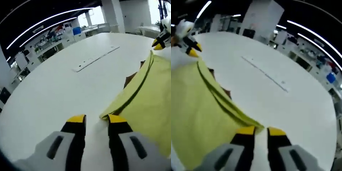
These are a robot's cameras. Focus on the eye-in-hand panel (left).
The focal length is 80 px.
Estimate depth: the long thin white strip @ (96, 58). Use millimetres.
338 millimetres.
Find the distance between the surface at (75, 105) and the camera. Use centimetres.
19.8 centimetres.
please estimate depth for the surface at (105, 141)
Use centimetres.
11.4 centimetres.
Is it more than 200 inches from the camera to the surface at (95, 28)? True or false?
False.
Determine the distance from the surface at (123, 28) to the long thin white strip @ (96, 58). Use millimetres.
4611 millimetres.
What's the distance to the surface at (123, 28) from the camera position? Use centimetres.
299.9 centimetres.
